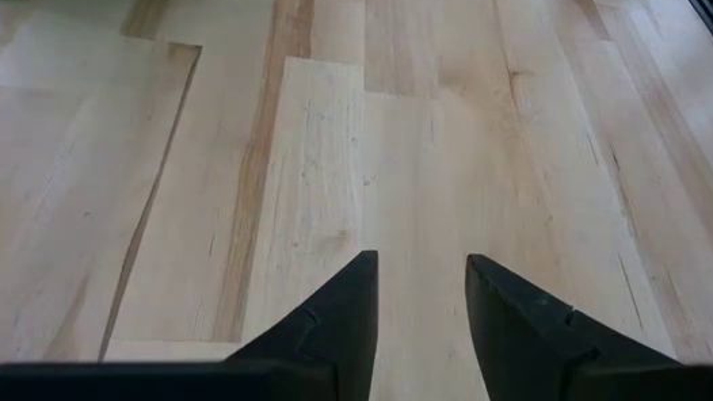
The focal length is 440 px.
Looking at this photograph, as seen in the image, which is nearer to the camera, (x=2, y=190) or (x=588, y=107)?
(x=2, y=190)

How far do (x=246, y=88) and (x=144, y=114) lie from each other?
0.049m

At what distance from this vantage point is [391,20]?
0.274m

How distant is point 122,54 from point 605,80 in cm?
28.3

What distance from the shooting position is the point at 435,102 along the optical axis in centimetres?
23.9

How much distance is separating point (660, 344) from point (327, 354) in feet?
0.596

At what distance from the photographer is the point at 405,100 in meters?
0.237

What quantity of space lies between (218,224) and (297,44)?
0.121 m

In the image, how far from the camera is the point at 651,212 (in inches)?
8.54

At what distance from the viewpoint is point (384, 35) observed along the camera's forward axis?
0.265m

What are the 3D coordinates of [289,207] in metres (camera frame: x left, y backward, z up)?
(0.029, -0.192, -0.003)

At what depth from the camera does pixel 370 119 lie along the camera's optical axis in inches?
8.89

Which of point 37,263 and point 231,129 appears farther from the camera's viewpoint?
point 231,129

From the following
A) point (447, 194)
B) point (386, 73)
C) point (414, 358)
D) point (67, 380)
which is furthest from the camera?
point (386, 73)

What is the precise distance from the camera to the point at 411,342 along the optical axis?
0.547 feet

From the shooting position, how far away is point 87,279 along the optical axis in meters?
0.165

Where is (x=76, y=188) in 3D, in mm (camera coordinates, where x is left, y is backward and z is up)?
(113, -184, 5)

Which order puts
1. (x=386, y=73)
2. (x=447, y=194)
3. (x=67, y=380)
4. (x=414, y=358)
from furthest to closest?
(x=386, y=73)
(x=447, y=194)
(x=414, y=358)
(x=67, y=380)

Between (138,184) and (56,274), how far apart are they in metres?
0.045

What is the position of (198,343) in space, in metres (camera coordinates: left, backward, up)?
(0.055, -0.158, -0.050)

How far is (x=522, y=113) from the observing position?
244 millimetres

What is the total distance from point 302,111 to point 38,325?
137mm
